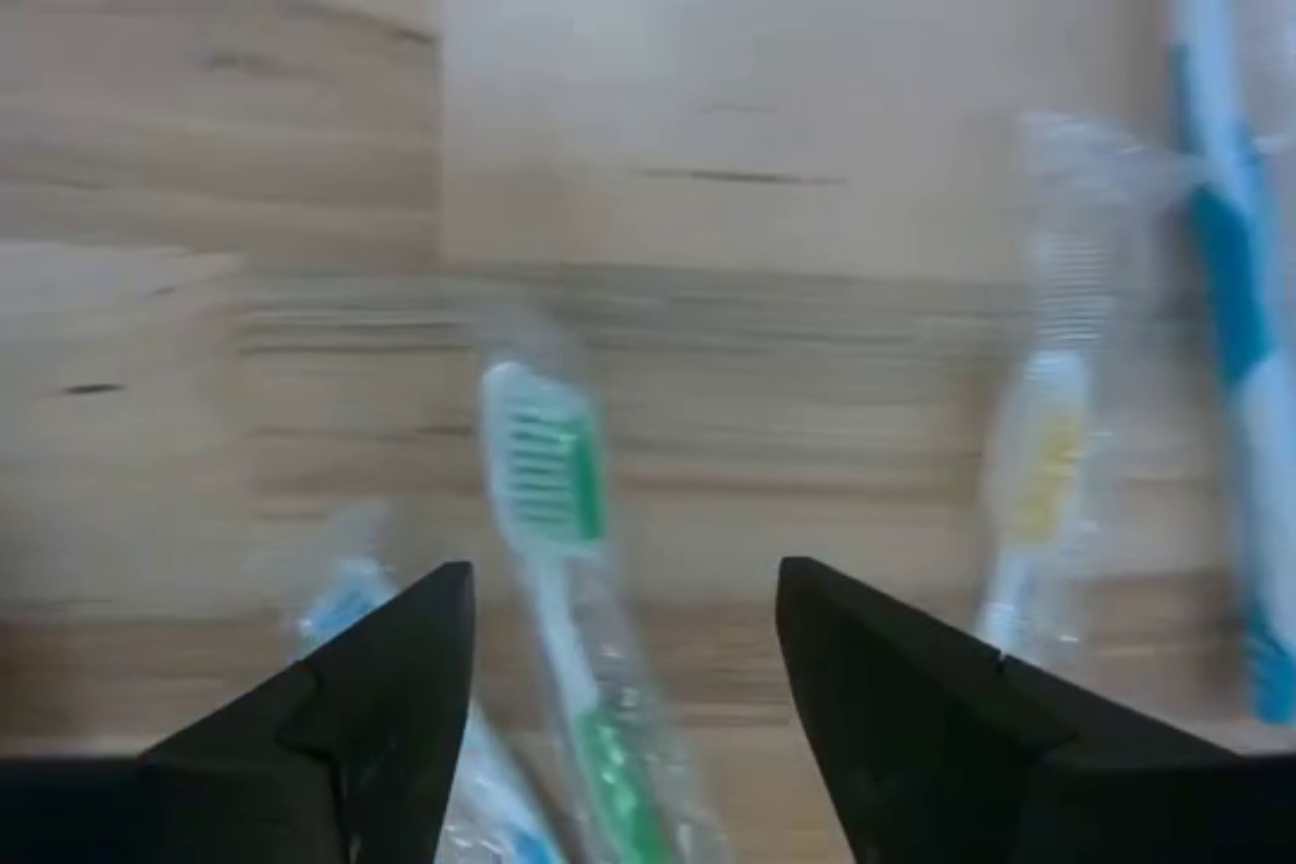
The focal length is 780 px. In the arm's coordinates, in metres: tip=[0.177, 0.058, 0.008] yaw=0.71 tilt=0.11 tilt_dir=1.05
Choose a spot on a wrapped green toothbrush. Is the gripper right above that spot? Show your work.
Wrapped green toothbrush: at (565, 558)
Going straight down, the gripper lands at: (608, 509)
Error right in the picture ≈ -0.008 m
Error up in the picture ≈ -0.009 m
Picture right, in the arm's axes = (cos(yaw), sin(yaw)) = (cos(0.71), sin(0.71)) = (0.758, 0.652)
Picture up, in the arm's axes = (-sin(yaw), cos(yaw)) = (-0.652, 0.758)
Move = error right × picture right + error up × picture up = -0.008 × (0.758, 0.652) + (-0.009) × (-0.652, 0.758) = (0.000, -0.012) m
New position = tip + move = (0.177, 0.058) + (0.000, -0.012) = (0.177, 0.046) m
Distance to move = √(0.000² + (-0.012)²) = 0.012 m
Lined up (within 0.02 m)? 0.012 < 0.02, so yes
